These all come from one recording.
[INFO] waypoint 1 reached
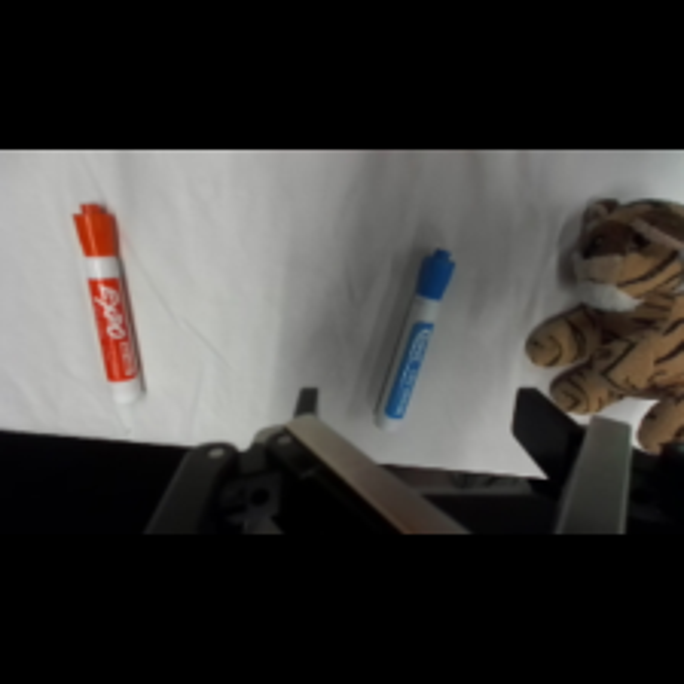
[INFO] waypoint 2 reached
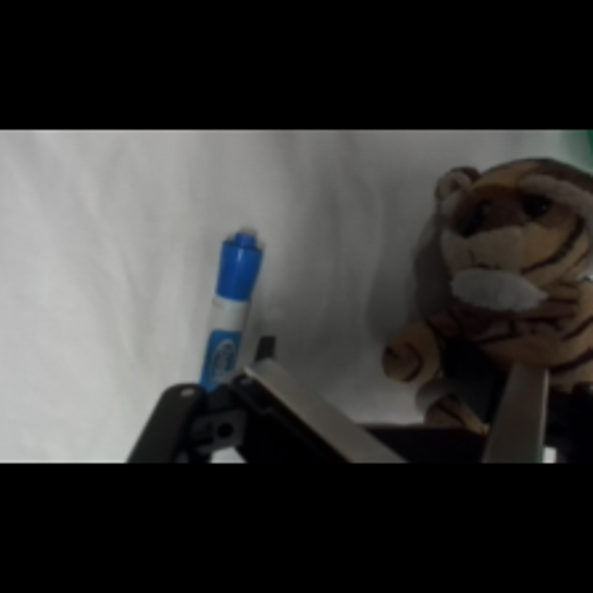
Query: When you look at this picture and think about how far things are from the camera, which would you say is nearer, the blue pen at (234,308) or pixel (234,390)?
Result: pixel (234,390)
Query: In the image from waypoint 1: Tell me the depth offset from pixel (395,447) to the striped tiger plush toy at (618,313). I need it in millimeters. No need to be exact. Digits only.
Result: -75
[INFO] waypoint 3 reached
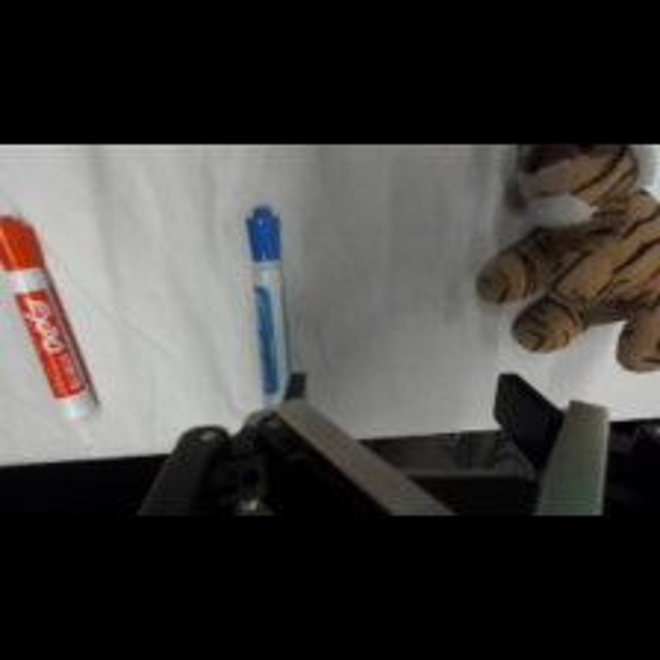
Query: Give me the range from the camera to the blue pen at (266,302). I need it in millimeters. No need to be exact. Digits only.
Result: 216
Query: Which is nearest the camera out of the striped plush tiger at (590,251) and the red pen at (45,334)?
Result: striped plush tiger
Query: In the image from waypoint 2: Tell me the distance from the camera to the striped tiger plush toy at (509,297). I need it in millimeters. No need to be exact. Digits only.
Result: 116
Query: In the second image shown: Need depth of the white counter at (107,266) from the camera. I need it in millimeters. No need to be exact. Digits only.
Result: 149
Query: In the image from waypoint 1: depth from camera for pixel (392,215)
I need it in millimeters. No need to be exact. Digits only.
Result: 224
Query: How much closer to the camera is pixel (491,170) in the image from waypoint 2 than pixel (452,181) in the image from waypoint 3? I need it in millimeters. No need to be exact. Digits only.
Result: 95
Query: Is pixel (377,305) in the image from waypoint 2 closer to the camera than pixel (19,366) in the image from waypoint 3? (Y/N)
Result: Y
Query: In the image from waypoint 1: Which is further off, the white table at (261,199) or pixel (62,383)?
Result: pixel (62,383)
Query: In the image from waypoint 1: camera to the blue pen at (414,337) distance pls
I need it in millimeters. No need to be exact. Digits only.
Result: 236
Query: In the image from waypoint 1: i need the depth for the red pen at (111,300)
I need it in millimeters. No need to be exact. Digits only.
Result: 224
